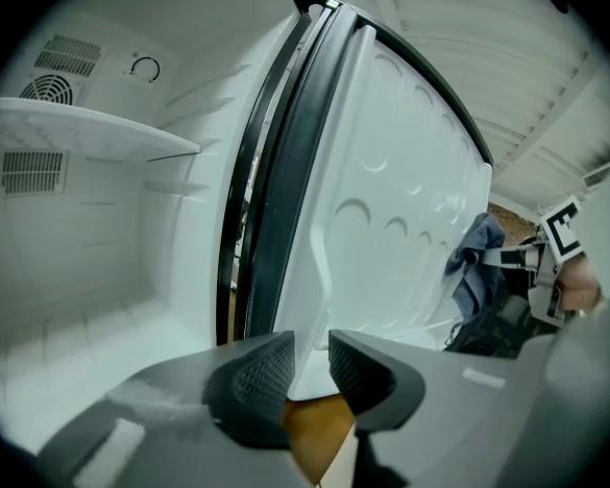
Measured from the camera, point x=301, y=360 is 10.4 cm away.
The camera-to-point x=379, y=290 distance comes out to 17.5 cm.
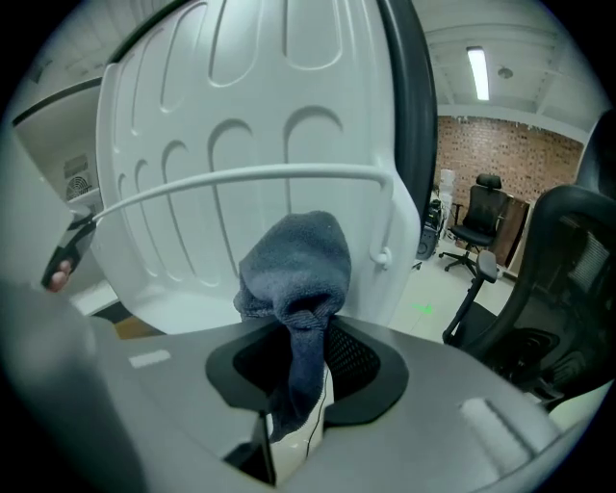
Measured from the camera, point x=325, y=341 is 9.4 cm away.
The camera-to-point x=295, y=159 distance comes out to 8.8 cm.
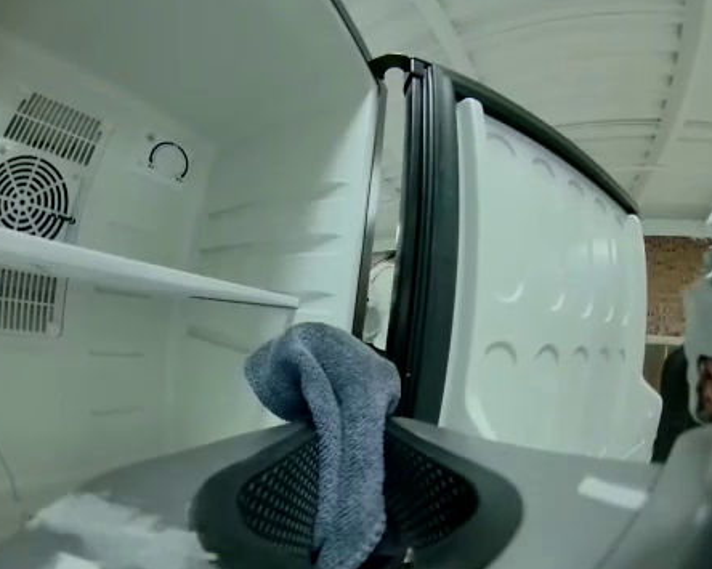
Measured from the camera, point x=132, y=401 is 17.6 cm away.
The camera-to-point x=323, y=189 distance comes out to 17.4 cm.
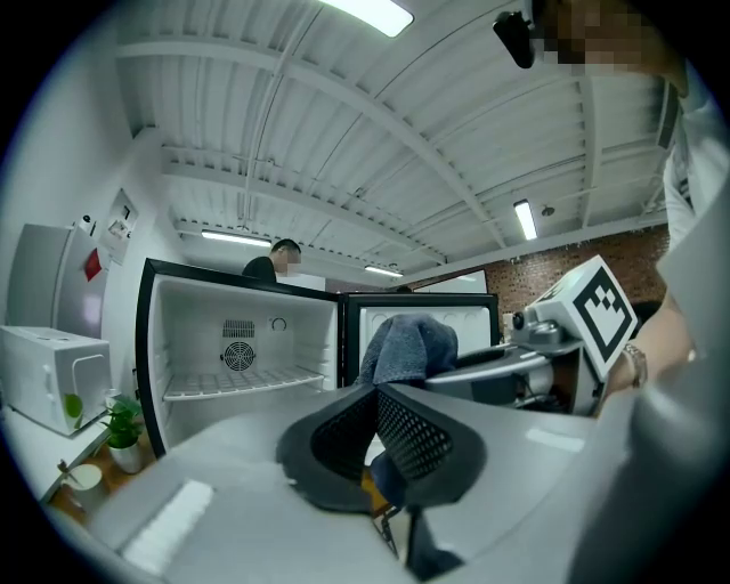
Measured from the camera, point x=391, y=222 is 291.1 cm away.
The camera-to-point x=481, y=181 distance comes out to 178.5 cm.
